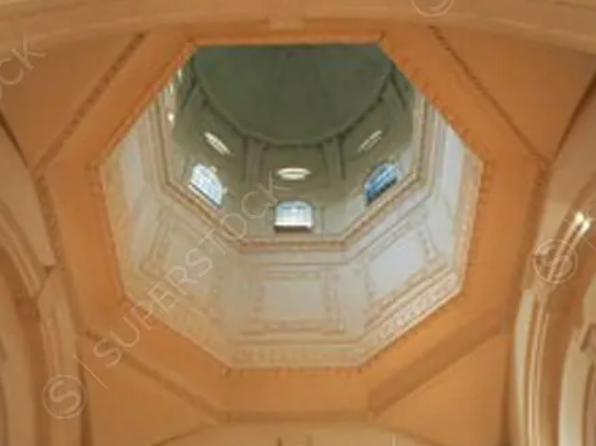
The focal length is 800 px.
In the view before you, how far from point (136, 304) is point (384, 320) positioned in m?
4.18

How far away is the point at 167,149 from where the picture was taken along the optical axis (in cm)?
1475

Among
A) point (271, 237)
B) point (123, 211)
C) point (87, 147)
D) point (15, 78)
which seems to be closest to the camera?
point (15, 78)

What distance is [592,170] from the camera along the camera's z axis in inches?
365

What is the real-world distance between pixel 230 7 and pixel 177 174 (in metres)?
8.06

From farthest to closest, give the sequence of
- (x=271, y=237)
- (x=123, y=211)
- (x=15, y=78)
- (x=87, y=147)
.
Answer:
1. (x=271, y=237)
2. (x=123, y=211)
3. (x=87, y=147)
4. (x=15, y=78)

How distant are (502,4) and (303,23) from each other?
1905 millimetres

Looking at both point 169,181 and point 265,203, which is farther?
point 265,203

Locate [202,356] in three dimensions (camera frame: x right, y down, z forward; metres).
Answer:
(-1.58, 2.21, 13.07)

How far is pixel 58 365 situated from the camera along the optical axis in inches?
439

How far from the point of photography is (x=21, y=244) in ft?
32.9

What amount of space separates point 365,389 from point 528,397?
2.95 metres

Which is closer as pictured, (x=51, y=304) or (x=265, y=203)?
(x=51, y=304)

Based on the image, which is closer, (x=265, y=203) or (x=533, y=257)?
(x=533, y=257)

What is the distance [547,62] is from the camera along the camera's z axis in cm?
968

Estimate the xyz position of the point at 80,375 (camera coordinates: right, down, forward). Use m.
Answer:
(-3.35, 2.35, 12.12)

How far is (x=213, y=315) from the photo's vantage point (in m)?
13.8

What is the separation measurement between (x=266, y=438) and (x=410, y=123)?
756cm

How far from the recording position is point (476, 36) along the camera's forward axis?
32.2 feet

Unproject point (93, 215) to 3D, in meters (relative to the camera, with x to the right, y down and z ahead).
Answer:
(-2.88, -0.09, 11.34)

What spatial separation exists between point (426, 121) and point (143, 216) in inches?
210

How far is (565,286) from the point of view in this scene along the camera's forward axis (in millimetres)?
10287

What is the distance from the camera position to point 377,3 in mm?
7573
